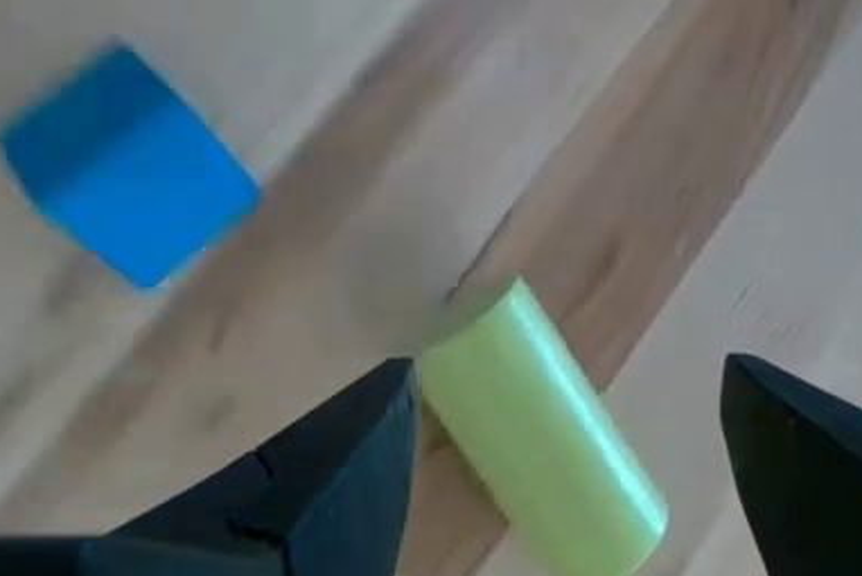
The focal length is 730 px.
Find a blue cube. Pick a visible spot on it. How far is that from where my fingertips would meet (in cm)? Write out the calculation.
Where the fingertips would meet: pixel (578, 385), depth ≈ 10.9 cm
Blue cube: pixel (125, 163), depth ≈ 12.7 cm
Forward = object depth − fingertip depth = 12.7 − 10.9 = 1.8 cm
Right of the fingertips ≈ -7.7 cm
Down from the fingertips ≈ -3.5 cm
Total distance = √(forward² + right² + down²) = √(1.8² + (-7.7)² + (-3.5)²) = 8.6 cm
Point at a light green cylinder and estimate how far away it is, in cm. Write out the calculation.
Position in the image: (540, 439)
Edge pixels: (483, 484), (604, 405)
Size in pixels = √((604 − 483)² + (484 − 405)²) = 145 px
Actual size ≈ 3.0 cm
Depth = focal length × actual size ÷ size in pixels = 730 × 3.0 ÷ 145 = 15.1 cm
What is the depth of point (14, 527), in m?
0.137
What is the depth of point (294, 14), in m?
0.152
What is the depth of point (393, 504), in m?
0.092
